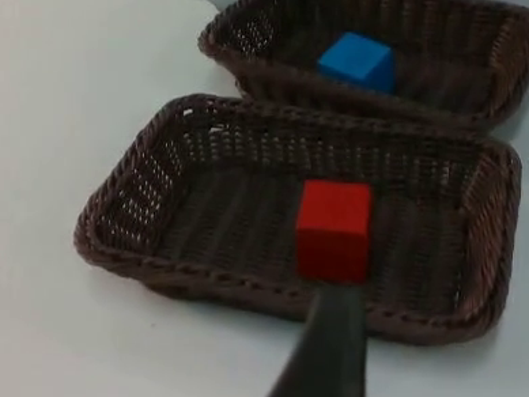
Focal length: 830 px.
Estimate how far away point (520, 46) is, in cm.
74.8
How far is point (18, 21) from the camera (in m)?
0.933
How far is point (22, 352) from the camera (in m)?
0.566
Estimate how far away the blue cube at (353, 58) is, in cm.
74.6
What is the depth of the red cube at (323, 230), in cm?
56.1
